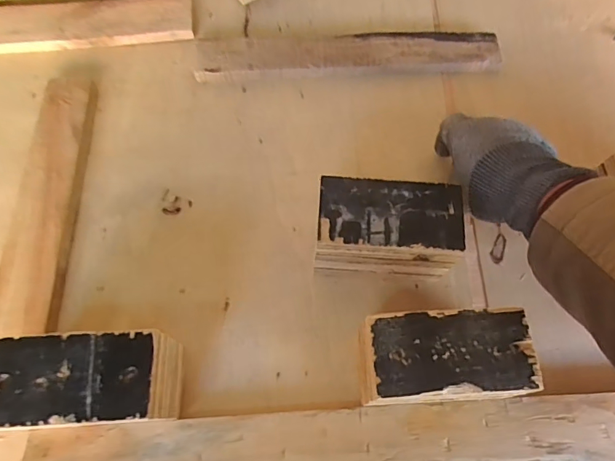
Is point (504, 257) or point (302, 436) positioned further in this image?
point (504, 257)

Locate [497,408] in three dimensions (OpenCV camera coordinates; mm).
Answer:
(157, 147, 368)

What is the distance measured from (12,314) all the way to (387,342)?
31.7cm

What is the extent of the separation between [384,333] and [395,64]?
32.3 centimetres

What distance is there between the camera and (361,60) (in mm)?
505

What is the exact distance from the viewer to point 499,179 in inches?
14.14

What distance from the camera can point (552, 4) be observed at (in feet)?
1.835

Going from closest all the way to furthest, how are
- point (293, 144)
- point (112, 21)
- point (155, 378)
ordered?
point (155, 378) → point (293, 144) → point (112, 21)

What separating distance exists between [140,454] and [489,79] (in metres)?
0.510

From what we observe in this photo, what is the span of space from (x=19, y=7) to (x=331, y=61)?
0.372 metres

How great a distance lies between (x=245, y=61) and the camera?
0.507m

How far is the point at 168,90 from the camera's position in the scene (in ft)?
1.673

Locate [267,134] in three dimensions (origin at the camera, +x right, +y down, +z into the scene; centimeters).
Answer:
(-4.2, -10.4, 48.9)

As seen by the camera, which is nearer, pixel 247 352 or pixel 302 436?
pixel 302 436

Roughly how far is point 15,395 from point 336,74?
41.1cm

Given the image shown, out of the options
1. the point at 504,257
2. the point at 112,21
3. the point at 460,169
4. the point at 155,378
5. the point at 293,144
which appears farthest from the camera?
the point at 112,21

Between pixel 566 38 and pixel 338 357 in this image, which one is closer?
pixel 338 357

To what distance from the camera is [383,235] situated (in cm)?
35.1

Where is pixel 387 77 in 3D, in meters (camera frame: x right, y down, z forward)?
(0.089, -0.171, 0.503)

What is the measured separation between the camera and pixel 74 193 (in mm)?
452

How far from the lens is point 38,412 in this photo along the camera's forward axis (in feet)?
0.977

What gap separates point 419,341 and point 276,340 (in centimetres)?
13.7

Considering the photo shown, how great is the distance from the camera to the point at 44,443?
14.02 inches
